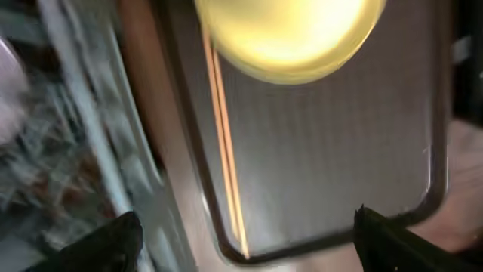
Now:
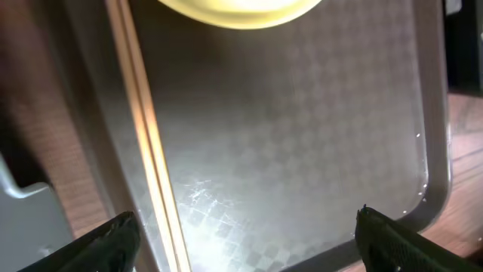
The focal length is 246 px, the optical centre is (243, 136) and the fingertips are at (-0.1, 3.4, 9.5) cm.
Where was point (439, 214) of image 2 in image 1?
[435, 212]
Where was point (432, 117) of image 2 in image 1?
[438, 136]
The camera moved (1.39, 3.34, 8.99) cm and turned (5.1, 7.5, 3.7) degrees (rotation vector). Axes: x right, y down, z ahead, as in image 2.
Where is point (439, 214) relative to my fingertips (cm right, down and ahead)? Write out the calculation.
Same point in image 1: (435, 212)
Lens distortion: small
With the camera's turn undone = (435, 212) rotated by (-5.1, -7.5, -3.7) degrees = (397, 218)
Disparity in x = 397 - 439 = -42 px
Pixels from centre = 397 - 243 = 154 px
Depth = (focal length * move right - pixels from centre * move ahead) / disparity = (246 * 1.39 - 154 * 8.99) / (-42) = (341.94 - 1384.46) / (-42) = -1042.52 / (-42) = 24.8 cm
Right of the camera ~ 20.0 cm
Down from the camera ~ 8.0 cm
Offset = (right, down, depth) - fingertips = (20.0, 8.0, 24.8) - (-0.1, 3.4, 9.5) = (20.1, 4.6, 15.3) cm
Between the fingers? no
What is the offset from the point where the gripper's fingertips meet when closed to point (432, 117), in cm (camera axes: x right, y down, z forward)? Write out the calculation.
Same point in image 1: (438, 136)
Lens distortion: small
With the camera's turn undone = (438, 136) rotated by (-5.1, -7.5, -3.7) degrees = (391, 146)
Disparity in x = 391 - 432 = -41 px
Pixels from centre = 391 - 243 = 148 px
Depth = (focal length * move right - pixels from centre * move ahead) / disparity = (246 * 1.39 - 148 * 8.99) / (-41) = (341.94 - 1330.52) / (-41) = -988.58 / (-41) = 24.1 cm
Right of the camera ~ 18.8 cm
Down from the camera ~ -1.9 cm
Offset = (right, down, depth) - fingertips = (18.8, -1.9, 24.1) - (-0.1, 3.4, 9.5) = (18.9, -5.3, 14.6) cm
Between the fingers? no
